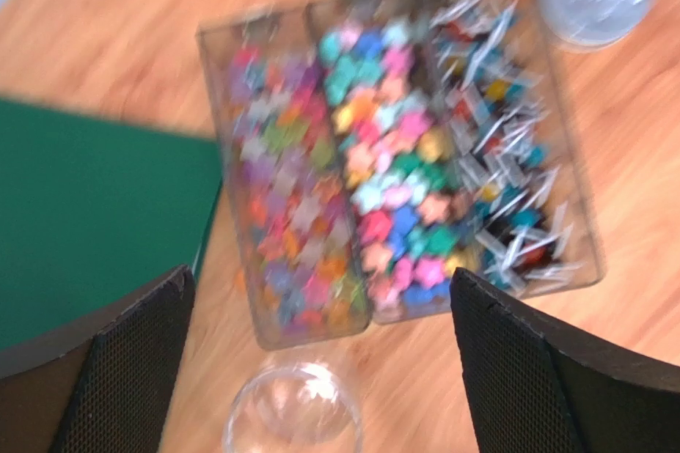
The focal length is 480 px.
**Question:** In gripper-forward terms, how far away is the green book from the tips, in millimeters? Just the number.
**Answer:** 160

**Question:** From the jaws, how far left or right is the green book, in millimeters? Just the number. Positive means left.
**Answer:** +231

